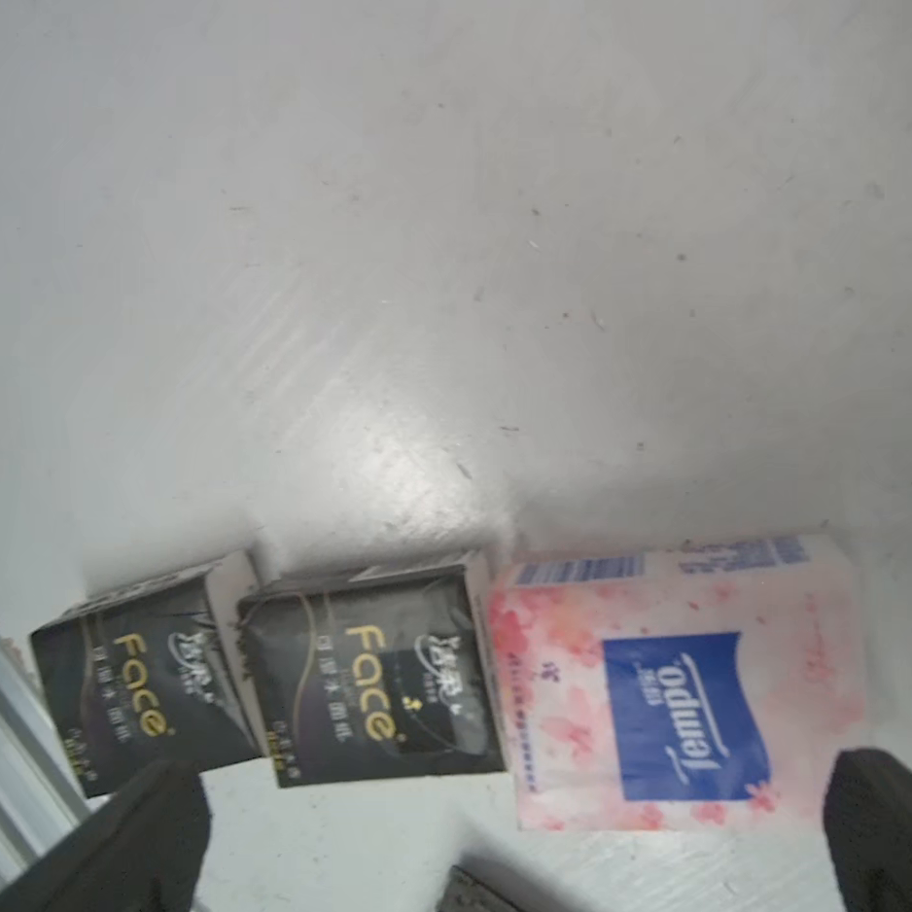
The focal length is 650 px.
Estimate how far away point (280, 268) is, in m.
0.167
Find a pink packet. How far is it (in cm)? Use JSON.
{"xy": [681, 668], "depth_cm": 12.9}
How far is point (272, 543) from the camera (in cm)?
17.7
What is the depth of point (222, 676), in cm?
16.2
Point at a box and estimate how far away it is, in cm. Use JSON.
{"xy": [363, 652], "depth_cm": 15.0}
